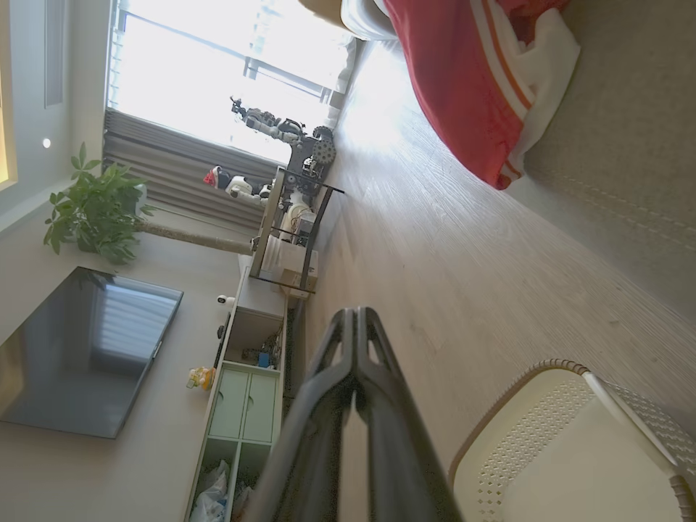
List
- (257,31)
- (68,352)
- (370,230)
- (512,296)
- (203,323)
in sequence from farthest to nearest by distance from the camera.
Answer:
(257,31) > (203,323) > (68,352) > (370,230) > (512,296)

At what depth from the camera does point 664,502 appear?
349 mm

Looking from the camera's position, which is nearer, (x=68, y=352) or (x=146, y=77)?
(x=68, y=352)

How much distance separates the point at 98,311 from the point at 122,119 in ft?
7.15

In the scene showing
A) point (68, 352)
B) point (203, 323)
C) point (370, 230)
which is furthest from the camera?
point (203, 323)

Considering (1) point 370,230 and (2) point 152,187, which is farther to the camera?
(2) point 152,187

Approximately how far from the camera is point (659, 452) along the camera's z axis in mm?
306

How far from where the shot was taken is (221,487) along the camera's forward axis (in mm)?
1564

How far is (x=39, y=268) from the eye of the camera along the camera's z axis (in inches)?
111.67

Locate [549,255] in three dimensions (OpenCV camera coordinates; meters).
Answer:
(0.363, -0.009, 0.642)

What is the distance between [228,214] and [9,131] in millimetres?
1884

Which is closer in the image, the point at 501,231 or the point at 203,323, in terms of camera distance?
the point at 501,231

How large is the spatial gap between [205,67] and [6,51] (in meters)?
1.50

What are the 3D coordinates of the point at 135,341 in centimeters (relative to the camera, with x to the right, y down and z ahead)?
(-136.4, 51.7, 232.1)

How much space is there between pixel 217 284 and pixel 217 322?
48.4 centimetres

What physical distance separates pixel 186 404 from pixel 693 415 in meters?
2.29

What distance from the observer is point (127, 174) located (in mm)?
3601

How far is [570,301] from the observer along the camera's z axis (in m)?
0.58

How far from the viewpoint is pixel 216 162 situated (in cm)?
375.2

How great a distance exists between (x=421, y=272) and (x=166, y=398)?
1.81 metres

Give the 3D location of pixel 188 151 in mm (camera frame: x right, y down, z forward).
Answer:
(-1650, -1124, 3722)

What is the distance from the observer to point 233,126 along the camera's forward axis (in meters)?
3.73

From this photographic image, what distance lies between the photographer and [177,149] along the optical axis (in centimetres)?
371.4
